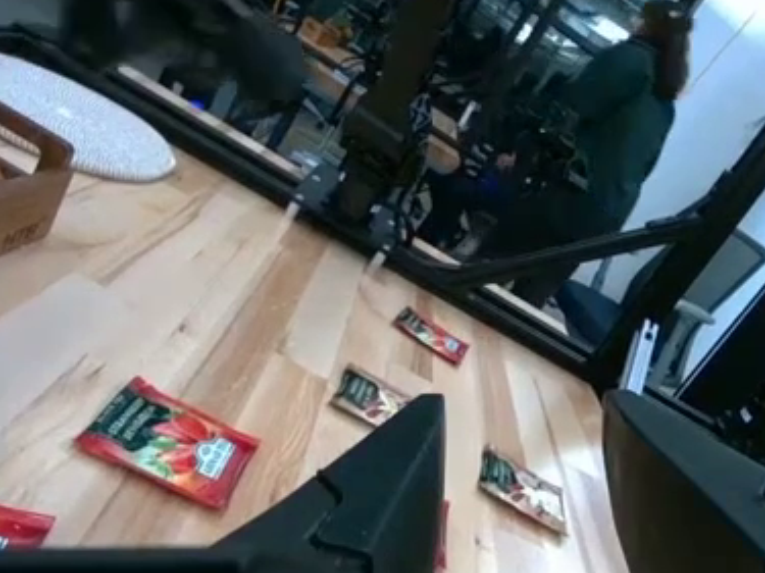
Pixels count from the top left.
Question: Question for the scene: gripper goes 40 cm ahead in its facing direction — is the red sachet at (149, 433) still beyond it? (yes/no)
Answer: No.

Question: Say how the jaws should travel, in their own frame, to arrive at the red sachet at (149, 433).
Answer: Left: 17.1 cm; down: 11.5 cm; forward: 19.2 cm.

